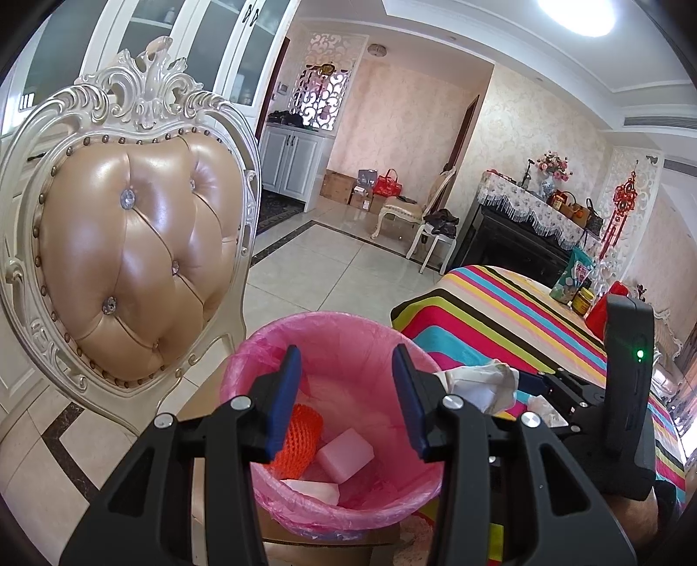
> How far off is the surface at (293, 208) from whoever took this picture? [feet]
about 10.2 feet
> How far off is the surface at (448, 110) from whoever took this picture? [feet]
about 10.4 feet
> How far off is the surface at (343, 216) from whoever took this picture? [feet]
about 11.4 feet
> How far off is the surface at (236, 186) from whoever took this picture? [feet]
about 1.5 feet
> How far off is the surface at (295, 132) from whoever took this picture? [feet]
about 8.9 feet
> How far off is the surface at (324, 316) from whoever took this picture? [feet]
about 1.0 feet
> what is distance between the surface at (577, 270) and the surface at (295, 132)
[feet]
about 9.8 feet
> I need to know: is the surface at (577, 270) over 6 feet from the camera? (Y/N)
N
